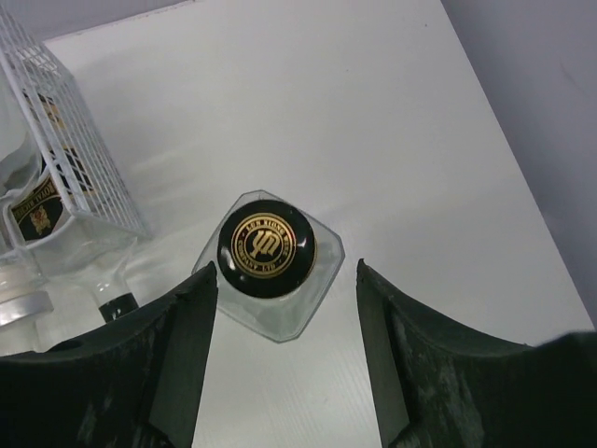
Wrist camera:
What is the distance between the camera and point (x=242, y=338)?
36.3 cm
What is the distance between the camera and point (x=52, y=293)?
35.5 cm
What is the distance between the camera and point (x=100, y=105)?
39.0 cm
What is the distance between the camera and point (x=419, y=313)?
9.4 cm
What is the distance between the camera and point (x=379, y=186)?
40.0 cm
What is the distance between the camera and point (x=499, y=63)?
42.4 cm
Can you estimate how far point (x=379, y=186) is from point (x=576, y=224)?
22.5 cm
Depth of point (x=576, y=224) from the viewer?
40.2 cm
